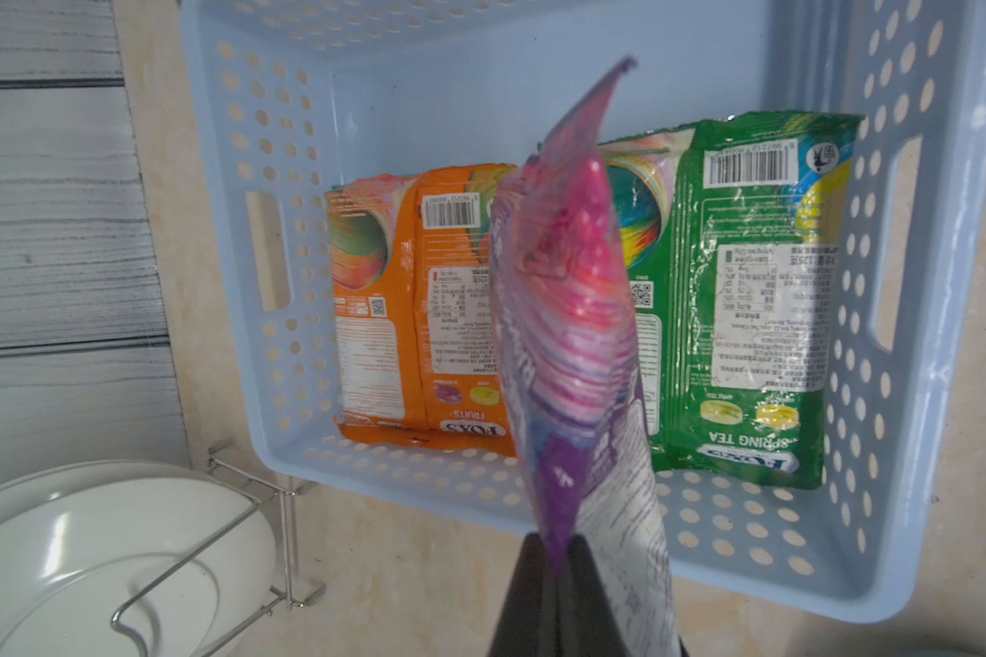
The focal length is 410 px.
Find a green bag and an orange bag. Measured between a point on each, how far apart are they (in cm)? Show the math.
Green bag: pixel (761, 304), depth ≈ 17.7 cm
Orange bag: pixel (405, 306), depth ≈ 24.7 cm
Difference across the image ≈ 17.6 cm
Depth difference = 24.7 − 17.7 = 7.0 cm
Straight-line distance = √(difference across the image² + depth difference²) = √(17.6² + 7.0²) = 18.9 cm
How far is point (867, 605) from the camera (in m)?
0.146
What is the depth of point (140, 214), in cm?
38.0
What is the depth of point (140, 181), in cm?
36.9
